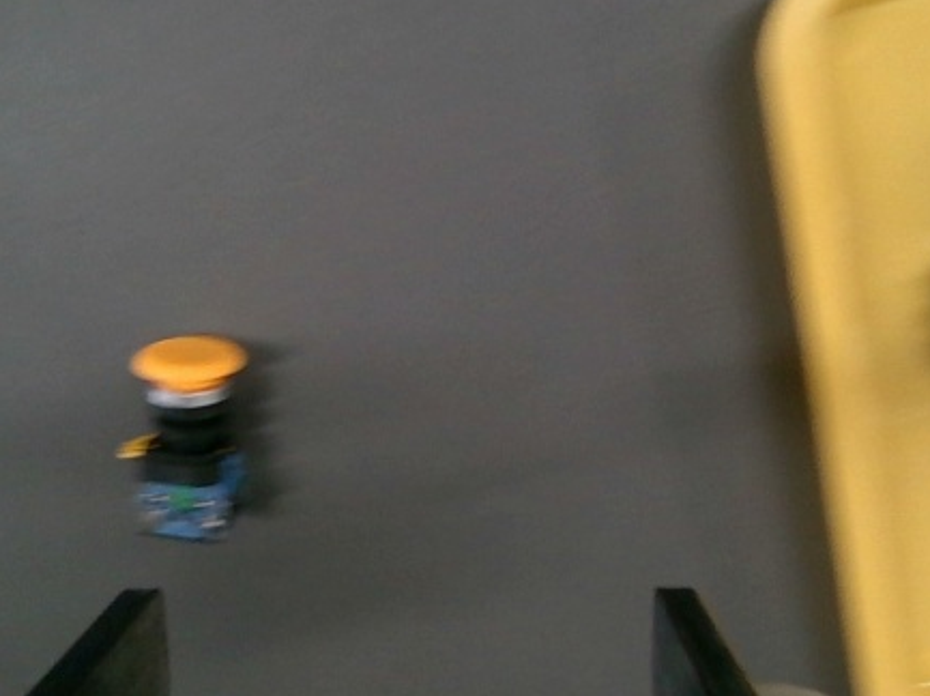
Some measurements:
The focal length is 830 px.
| the yellow-capped button at column 181, row 364 real-world length | 4.3 cm. |
| the yellow-capped button at column 181, row 364 z distance from camera | 31.8 cm. |
